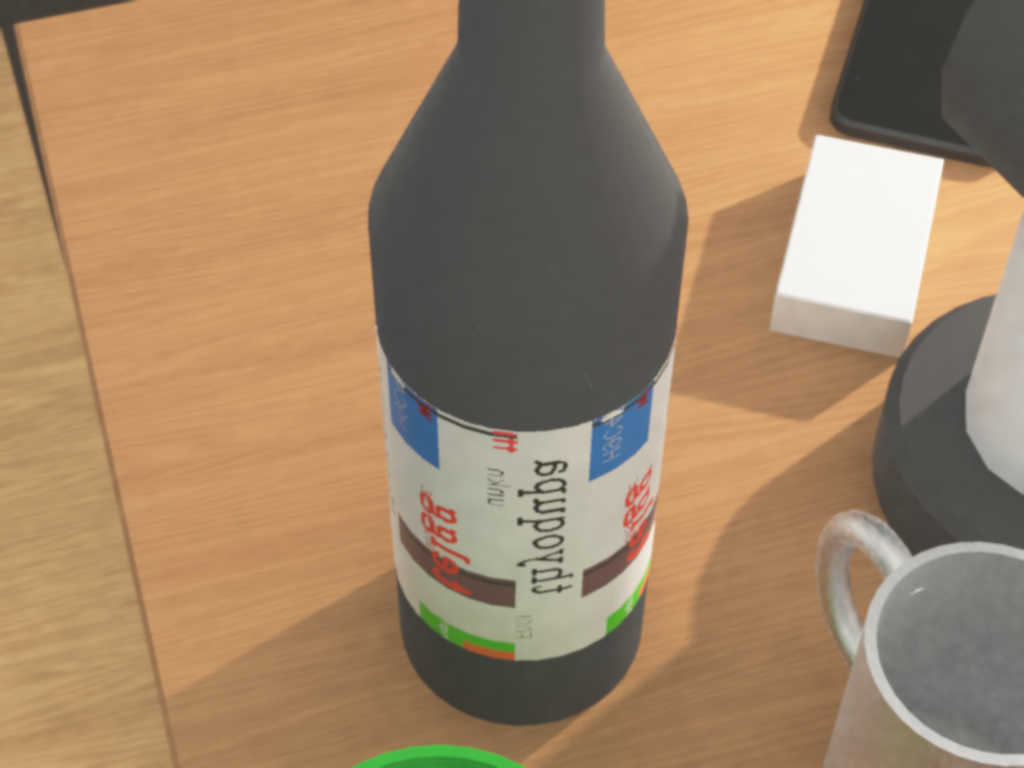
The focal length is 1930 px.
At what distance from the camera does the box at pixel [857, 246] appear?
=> 67.2 cm
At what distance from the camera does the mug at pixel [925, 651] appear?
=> 55.1 cm
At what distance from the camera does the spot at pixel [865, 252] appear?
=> 67.0 cm
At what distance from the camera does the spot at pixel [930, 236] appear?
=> 70.3 cm
